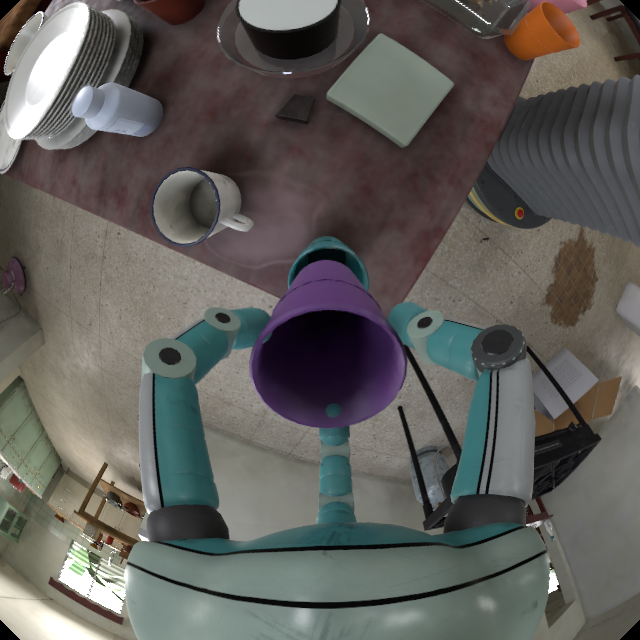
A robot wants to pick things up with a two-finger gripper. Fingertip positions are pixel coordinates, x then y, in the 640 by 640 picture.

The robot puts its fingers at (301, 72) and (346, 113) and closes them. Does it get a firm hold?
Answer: No

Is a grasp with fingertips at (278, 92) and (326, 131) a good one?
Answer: Yes

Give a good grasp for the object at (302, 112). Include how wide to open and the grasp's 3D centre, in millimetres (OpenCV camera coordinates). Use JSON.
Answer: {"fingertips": [[290, 130], [306, 92]], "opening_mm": 55, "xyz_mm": [-26, -252, 249]}

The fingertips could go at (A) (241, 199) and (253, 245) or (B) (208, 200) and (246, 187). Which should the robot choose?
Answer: B

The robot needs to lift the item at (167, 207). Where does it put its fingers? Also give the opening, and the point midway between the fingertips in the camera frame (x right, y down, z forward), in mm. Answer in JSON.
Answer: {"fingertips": [[210, 163], [218, 241]], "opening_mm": 90, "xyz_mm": [-116, -129, 254]}

